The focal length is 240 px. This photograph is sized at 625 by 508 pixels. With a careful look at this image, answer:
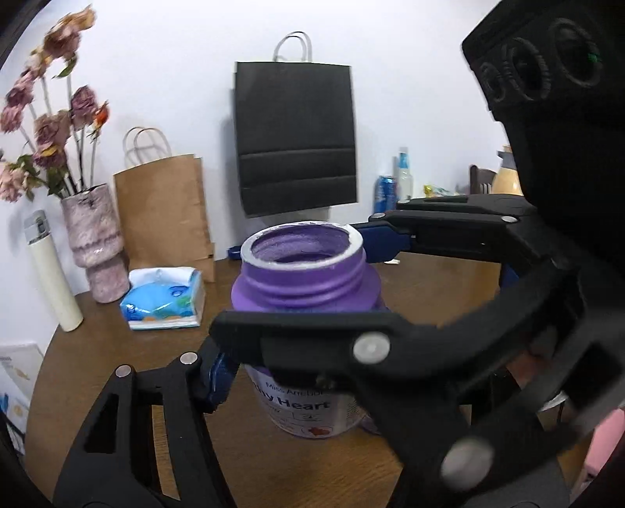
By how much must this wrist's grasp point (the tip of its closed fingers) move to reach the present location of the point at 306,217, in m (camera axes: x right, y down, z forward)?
(-0.012, -0.119, 0.496)

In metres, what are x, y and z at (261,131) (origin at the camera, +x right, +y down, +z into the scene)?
(-0.093, -0.225, 0.412)

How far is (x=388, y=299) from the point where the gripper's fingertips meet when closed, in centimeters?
31.0

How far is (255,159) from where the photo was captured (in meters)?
0.428

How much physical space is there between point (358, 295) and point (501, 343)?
5.1cm

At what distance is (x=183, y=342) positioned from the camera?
304mm

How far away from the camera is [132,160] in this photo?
39.6cm

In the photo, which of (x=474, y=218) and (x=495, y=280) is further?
(x=495, y=280)

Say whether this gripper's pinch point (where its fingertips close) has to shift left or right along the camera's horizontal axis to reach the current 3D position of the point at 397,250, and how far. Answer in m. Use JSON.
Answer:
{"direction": "right", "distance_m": 0.039}

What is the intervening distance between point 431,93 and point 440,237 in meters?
0.942

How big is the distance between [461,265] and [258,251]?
1.870ft

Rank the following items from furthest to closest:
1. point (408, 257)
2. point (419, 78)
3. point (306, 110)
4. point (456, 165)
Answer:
point (456, 165), point (419, 78), point (408, 257), point (306, 110)

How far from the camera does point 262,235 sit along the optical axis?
0.093 meters

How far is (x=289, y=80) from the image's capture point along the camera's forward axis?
389 mm

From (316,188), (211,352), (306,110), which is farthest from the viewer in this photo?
(316,188)

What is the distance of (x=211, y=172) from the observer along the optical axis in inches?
19.58

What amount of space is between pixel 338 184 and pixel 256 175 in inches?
7.05

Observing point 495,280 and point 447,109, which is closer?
point 495,280

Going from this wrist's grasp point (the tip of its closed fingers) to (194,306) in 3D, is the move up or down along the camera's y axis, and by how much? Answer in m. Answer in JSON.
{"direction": "down", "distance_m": 0.053}

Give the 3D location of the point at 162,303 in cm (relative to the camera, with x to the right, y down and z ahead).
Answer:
(-22.5, 8.2, 30.9)

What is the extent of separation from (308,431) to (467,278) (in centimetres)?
49.7

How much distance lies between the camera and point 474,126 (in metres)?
0.881

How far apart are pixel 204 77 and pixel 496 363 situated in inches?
24.22

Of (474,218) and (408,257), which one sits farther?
(408,257)

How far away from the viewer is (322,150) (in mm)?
468

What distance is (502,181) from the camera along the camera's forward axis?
1.514 ft

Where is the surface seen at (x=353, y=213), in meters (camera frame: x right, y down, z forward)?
(0.133, -0.111, 0.734)
